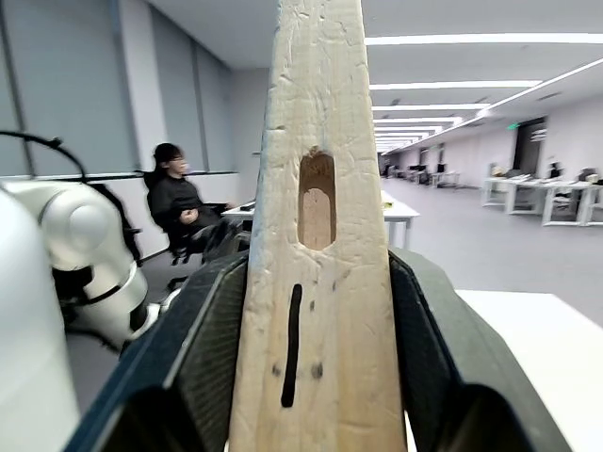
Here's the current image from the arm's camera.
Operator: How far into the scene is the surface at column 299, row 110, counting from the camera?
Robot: ~9.7 centimeters
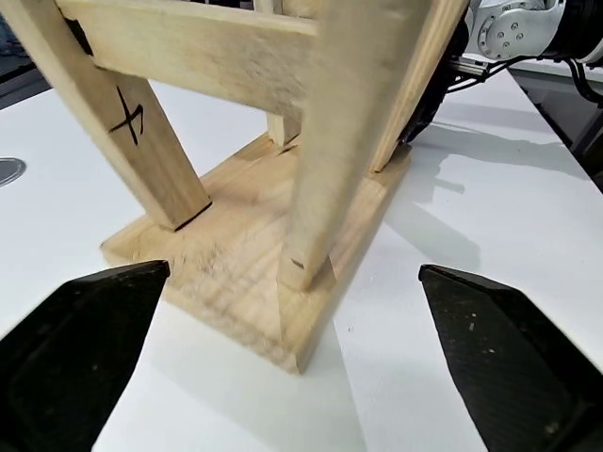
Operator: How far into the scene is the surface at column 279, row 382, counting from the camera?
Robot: ~14.8 centimeters
